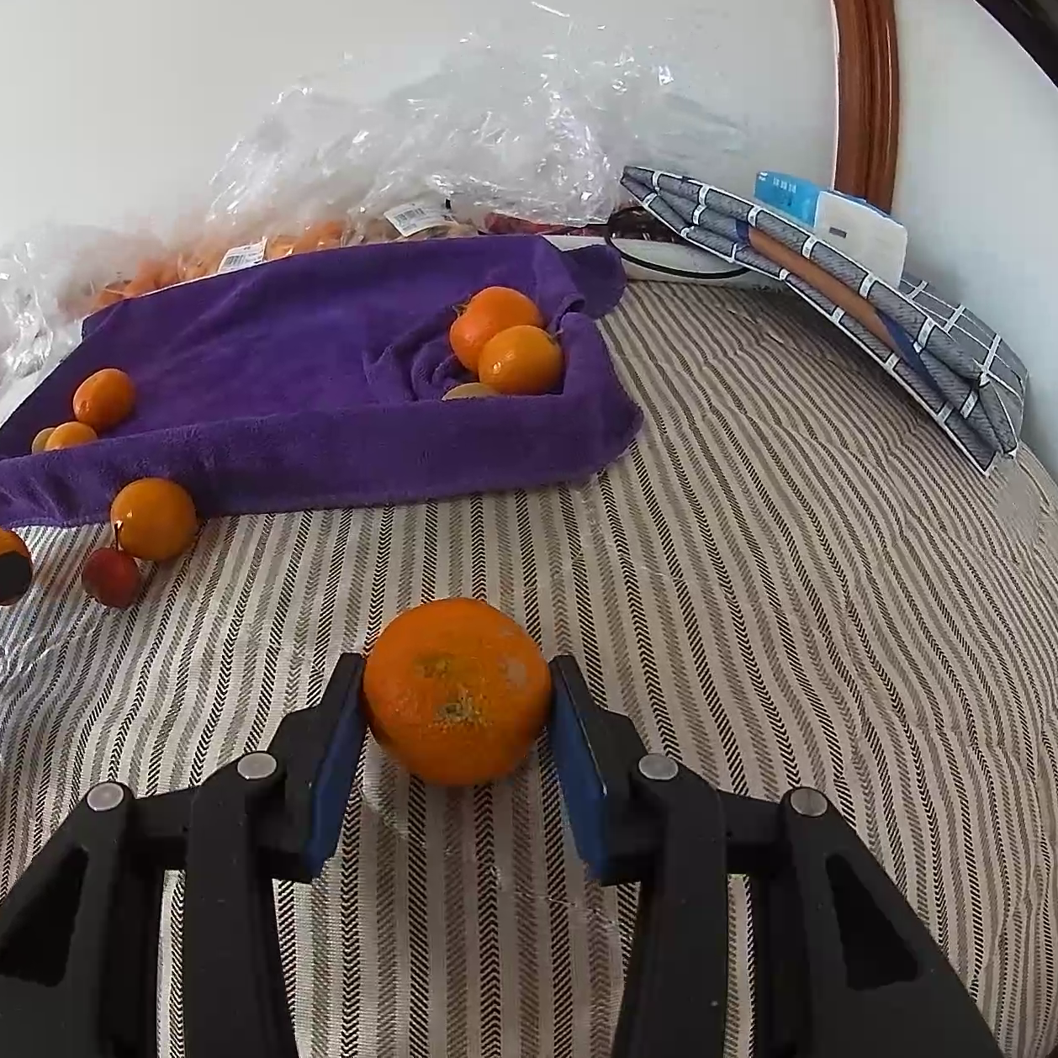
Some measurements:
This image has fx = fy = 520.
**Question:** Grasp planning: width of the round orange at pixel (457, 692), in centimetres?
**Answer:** Something like 4.1 cm.

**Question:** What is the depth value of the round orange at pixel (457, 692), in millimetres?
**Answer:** Close to 99 mm.

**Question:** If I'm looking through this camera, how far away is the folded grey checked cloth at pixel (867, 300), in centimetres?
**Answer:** Looks like 19.8 cm.

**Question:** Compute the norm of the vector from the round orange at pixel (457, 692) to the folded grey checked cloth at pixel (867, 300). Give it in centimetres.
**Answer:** 29.9 cm or so.

